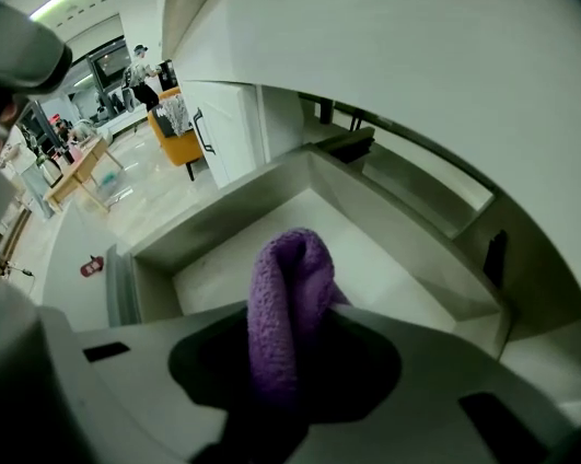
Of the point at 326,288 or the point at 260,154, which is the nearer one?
the point at 326,288

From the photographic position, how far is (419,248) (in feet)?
0.372

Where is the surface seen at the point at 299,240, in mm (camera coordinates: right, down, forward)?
(5, 4, 87)

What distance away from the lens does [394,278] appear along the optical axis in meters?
0.141

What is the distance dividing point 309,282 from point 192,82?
1.400 ft

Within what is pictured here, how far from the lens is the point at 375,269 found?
0.485ft

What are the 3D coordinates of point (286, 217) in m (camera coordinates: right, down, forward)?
(-0.005, -0.017, 0.188)

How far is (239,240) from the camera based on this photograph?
0.589ft

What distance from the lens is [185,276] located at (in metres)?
0.164

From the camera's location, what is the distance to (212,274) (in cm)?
16.4

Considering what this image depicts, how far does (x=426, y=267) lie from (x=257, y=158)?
0.649 ft

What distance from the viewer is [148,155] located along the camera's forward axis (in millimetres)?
1383

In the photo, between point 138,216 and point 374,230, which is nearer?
point 374,230

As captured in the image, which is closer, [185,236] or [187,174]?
[185,236]

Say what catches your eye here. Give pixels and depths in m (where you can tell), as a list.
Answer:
- purple cloth (289, 269)
- open drawer (222, 216): 0.154 m

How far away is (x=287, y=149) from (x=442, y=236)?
0.171 meters

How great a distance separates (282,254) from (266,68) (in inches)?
4.30

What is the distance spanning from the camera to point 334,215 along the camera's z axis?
18.2 cm
